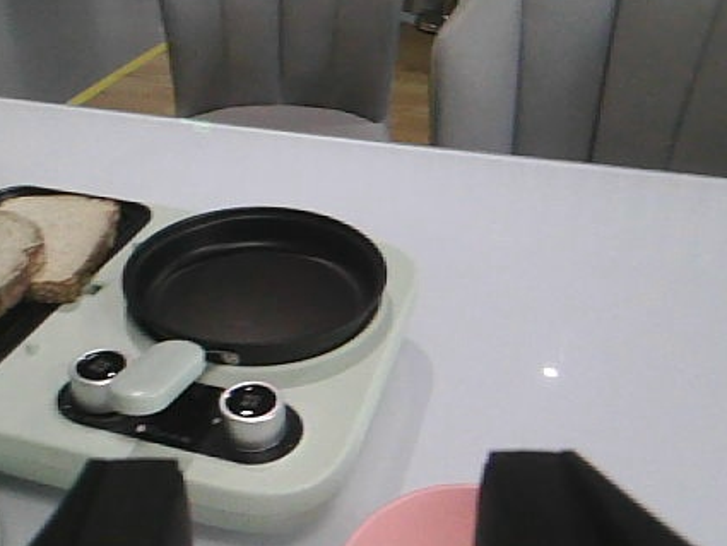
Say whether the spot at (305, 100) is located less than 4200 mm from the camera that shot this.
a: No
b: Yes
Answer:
b
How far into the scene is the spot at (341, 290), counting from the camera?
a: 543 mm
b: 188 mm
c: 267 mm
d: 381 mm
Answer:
a
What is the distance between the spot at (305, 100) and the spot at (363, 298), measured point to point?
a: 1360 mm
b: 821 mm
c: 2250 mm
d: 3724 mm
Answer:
a
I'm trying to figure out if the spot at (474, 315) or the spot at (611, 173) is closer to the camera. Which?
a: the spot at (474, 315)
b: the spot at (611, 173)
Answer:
a
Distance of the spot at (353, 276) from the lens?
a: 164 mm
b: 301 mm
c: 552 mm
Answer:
c
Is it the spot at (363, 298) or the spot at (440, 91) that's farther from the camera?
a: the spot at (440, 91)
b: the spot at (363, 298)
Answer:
a
